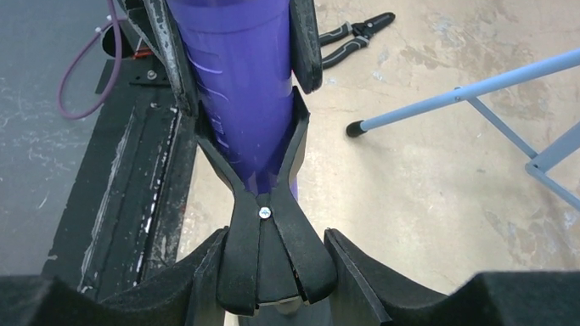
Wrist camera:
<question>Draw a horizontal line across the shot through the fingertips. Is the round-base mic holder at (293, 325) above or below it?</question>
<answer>below</answer>
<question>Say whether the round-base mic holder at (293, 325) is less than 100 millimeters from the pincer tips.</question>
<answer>no</answer>
